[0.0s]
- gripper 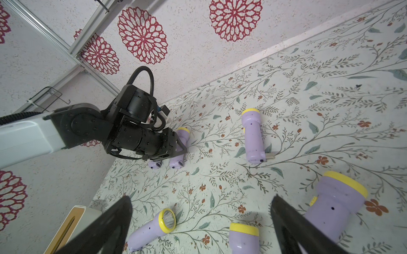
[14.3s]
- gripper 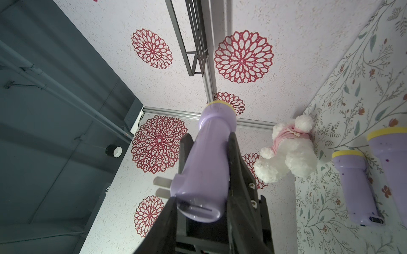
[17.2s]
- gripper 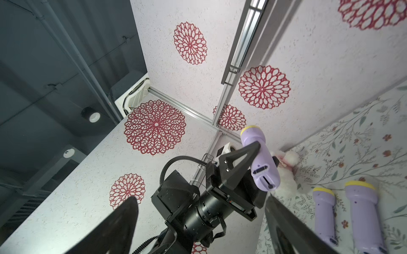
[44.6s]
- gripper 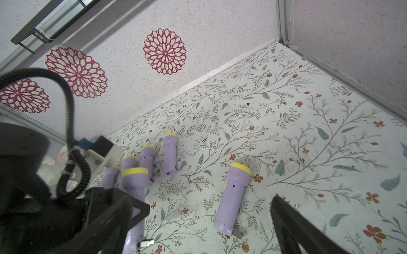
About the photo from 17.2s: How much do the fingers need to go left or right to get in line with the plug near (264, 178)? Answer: Seen from the wrist camera, the plug near (264, 178) is offset from the fingertips by 8.1 cm to the right.
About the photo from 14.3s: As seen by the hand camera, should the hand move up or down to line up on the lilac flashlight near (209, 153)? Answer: Seen from the hand camera, aiming at the lilac flashlight near (209, 153) calls for a shift up.
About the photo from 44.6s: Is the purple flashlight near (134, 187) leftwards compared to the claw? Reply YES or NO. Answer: YES
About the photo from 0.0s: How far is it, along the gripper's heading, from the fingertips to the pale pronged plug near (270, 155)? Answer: Along the tool axis, the pale pronged plug near (270, 155) sits beyond the tool tip by 16.8 cm.
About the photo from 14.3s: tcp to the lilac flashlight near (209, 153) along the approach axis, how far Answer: Only counting the approach direction, the lilac flashlight near (209, 153) is forward of the fingertip plane by 2.7 cm.
